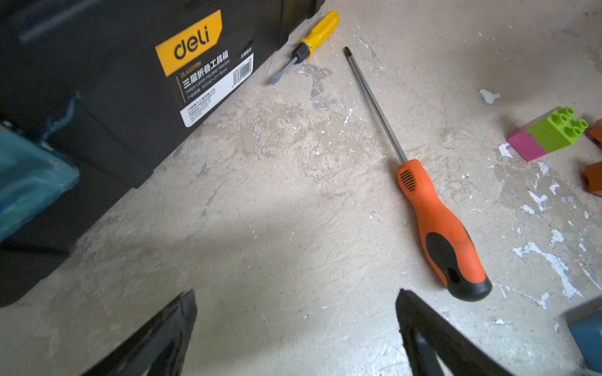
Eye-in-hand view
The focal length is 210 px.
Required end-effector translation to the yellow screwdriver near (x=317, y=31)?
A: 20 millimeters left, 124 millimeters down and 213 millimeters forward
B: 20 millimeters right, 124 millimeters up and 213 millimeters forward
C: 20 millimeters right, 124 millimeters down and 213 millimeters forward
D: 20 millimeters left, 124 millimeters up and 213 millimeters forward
B
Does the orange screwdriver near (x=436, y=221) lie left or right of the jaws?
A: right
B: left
A
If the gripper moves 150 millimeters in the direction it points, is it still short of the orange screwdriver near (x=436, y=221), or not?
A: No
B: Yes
A
